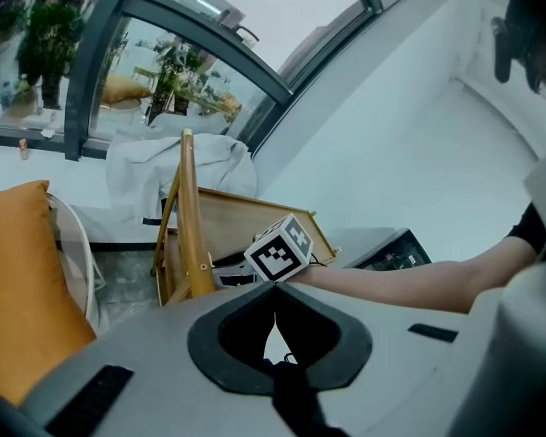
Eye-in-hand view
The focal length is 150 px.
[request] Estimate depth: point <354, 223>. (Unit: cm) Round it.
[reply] Depth: 145 cm.
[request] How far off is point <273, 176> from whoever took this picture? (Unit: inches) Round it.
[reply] Looks like 31 in.
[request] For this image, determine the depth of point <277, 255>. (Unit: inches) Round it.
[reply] The camera is 8 in from point <277, 255>.
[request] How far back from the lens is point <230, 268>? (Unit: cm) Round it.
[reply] The depth is 25 cm.
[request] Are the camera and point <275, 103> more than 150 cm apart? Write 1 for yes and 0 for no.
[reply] 0
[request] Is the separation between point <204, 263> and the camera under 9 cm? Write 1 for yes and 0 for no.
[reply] 0
